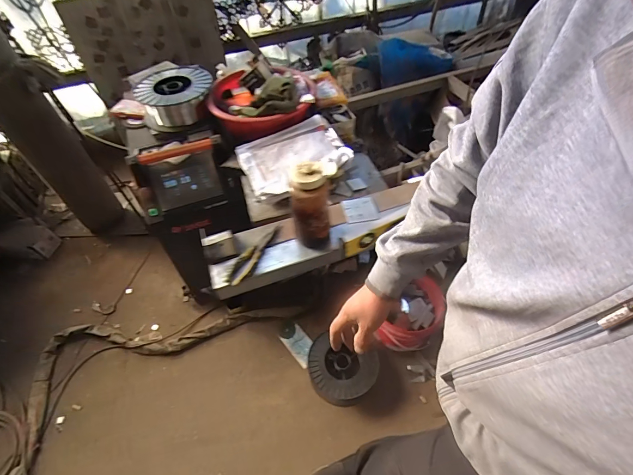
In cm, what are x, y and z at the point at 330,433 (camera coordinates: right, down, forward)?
(5.0, 68.4, 119.5)

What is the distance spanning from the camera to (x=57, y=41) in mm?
1712

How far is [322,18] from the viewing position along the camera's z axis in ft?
7.128

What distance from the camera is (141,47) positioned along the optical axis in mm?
1839

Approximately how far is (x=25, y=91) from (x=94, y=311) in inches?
36.66

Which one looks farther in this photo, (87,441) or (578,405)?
(87,441)

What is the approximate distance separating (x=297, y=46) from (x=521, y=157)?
2.241 metres

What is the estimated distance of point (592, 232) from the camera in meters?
0.215

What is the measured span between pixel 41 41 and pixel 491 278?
2306mm

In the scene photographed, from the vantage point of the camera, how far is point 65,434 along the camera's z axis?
4.108 ft

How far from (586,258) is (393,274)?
32.1cm

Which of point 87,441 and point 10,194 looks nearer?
point 87,441

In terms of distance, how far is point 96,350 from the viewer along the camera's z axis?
1420 millimetres

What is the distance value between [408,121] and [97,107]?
1.789 m

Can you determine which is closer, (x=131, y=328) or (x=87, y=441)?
(x=87, y=441)

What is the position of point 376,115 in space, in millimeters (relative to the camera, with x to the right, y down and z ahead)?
(333, -684, 1918)

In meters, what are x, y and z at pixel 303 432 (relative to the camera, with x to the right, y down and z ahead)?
(-0.047, 0.681, 1.200)

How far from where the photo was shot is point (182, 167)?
113.6 cm

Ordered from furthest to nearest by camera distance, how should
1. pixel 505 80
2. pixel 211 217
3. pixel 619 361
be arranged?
pixel 211 217 > pixel 505 80 > pixel 619 361

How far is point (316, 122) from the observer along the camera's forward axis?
1.129 m

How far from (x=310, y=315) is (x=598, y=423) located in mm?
1322

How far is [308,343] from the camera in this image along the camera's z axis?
1.420 meters

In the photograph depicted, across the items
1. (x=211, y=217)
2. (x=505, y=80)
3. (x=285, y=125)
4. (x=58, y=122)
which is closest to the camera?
(x=505, y=80)
